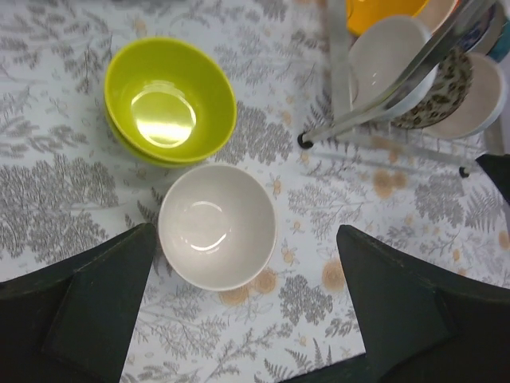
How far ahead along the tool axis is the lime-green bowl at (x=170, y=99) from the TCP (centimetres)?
18.3 cm in the pointing direction.

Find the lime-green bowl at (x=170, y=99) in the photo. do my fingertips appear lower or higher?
The fingertips are lower in the photo.

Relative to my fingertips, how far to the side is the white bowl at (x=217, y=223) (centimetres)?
Something like 3.5 cm left.

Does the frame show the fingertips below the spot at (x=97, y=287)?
No.

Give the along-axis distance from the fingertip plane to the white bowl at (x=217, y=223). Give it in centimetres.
11.7 cm along the approach axis.

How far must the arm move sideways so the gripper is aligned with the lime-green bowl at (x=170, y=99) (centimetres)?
Best guess: 7.6 cm left.

